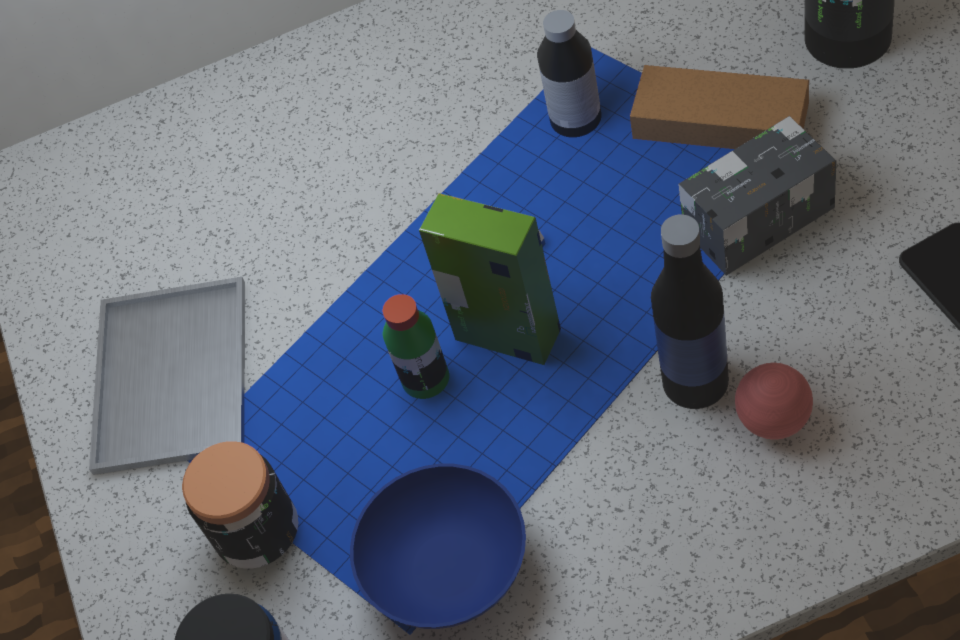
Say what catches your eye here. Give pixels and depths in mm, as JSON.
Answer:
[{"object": "jar", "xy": [240, 504], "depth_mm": 1324}, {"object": "bowl", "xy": [438, 546], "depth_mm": 1381}]

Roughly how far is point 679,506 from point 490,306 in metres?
0.242

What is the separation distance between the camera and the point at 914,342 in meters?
1.421

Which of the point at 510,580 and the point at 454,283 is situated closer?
the point at 510,580

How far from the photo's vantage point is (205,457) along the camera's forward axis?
4.447ft

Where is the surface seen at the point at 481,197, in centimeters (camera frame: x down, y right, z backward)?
(-12.3, 0.2, -159.0)

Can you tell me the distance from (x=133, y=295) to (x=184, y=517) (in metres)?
0.257

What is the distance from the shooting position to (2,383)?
2727 millimetres

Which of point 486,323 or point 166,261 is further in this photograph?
point 166,261

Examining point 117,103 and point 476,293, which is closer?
point 476,293

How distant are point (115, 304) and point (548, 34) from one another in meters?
0.506

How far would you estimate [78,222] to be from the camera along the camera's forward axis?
166.4 centimetres

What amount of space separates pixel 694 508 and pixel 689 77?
0.460 m

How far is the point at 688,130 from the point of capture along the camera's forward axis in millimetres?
1564

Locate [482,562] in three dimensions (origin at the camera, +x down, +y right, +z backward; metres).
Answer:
(0.209, 0.002, -1.365)

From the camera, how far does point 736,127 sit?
154.1cm

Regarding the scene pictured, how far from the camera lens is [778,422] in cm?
134.5

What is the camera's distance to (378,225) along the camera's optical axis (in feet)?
5.235
